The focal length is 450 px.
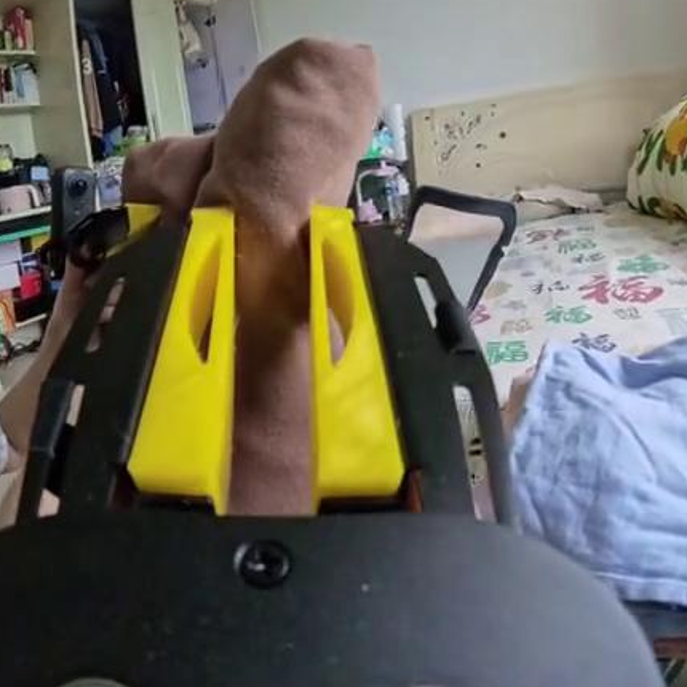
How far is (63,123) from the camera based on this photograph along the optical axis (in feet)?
7.420

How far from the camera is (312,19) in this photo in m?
2.621

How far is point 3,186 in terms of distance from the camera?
2020mm

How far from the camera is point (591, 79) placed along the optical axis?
2.082 m

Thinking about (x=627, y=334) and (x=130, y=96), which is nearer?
(x=627, y=334)

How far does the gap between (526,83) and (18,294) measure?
3425 millimetres

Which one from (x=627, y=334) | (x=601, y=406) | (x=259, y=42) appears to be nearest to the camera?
(x=601, y=406)

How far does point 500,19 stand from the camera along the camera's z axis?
2.140 m

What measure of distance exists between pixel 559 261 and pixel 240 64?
2889 mm

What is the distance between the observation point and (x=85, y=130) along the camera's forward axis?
7.286ft

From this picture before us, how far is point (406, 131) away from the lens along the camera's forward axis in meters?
2.685

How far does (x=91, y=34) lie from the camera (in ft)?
7.062

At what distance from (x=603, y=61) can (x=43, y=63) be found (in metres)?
3.571

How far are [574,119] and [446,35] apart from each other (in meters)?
0.943

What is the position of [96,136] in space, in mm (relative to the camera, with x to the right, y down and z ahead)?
(-1570, -1255, 2346)

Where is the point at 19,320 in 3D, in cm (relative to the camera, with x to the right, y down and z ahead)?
(-203.2, -3.8, 240.5)

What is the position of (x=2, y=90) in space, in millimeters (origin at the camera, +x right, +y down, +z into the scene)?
(-2233, -1536, 2044)

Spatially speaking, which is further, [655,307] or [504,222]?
[504,222]

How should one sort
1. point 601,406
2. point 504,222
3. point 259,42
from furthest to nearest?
point 259,42 > point 504,222 > point 601,406

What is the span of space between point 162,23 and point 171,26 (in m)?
0.098

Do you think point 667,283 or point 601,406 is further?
point 667,283

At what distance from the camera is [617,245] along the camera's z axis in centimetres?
146.7

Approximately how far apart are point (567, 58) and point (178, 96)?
2662 millimetres
